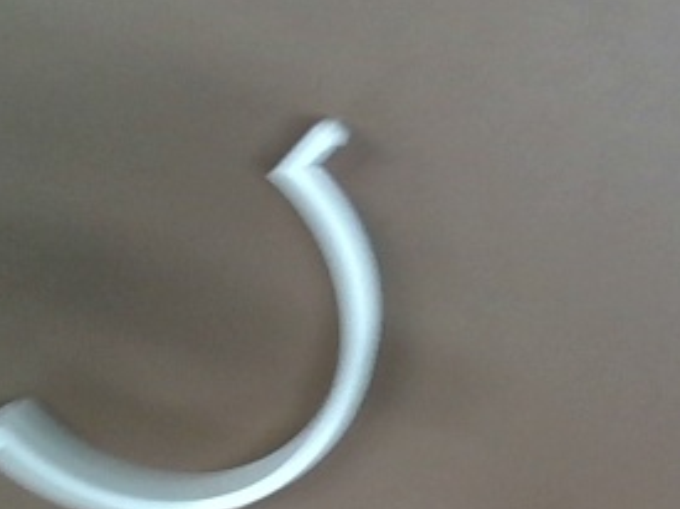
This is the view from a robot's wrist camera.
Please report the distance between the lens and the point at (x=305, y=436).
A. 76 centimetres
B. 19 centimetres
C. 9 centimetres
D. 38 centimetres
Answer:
D. 38 centimetres
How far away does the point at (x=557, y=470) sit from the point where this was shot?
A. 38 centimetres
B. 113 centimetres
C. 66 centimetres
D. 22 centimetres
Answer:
A. 38 centimetres
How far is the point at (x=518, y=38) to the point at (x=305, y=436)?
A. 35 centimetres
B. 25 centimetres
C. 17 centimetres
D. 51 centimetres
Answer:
C. 17 centimetres
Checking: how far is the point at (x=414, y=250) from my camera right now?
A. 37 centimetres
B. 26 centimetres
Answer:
A. 37 centimetres
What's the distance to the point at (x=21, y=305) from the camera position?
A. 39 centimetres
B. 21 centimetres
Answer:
A. 39 centimetres
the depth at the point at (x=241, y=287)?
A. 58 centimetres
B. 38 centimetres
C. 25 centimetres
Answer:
B. 38 centimetres
